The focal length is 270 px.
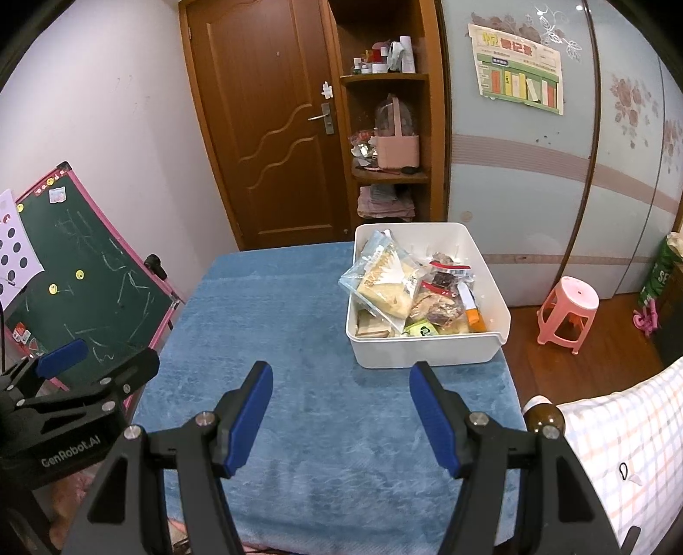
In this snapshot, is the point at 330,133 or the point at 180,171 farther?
the point at 330,133

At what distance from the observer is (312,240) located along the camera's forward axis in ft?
6.12

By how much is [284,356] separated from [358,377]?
13.4 cm

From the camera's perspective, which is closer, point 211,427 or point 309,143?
point 211,427

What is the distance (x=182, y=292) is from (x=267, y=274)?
917mm

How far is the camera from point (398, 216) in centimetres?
127.5

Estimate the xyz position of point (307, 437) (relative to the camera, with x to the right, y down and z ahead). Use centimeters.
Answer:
(-4.8, 22.0, 31.6)

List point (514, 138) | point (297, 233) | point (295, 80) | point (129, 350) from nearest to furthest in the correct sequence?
1. point (129, 350)
2. point (514, 138)
3. point (295, 80)
4. point (297, 233)

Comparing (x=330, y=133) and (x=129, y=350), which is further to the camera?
(x=330, y=133)

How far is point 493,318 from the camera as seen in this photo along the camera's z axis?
38.6 cm

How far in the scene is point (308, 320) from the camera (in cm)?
49.3

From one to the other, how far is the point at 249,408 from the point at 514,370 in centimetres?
130.3

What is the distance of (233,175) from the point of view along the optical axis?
157.0 cm

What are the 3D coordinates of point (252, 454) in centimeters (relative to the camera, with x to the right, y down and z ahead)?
(-12.6, 24.6, 29.6)

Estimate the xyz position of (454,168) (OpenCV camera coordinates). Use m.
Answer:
(0.415, -0.411, 0.866)

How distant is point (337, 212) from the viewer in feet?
5.63

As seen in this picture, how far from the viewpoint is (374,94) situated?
3.897 ft

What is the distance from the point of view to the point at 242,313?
528mm

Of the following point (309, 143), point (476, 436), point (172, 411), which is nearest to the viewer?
point (476, 436)

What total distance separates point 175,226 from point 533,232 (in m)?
1.77

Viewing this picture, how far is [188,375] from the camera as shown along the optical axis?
41.1 centimetres

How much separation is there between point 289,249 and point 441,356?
0.49 meters

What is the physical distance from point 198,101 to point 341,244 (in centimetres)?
145.4
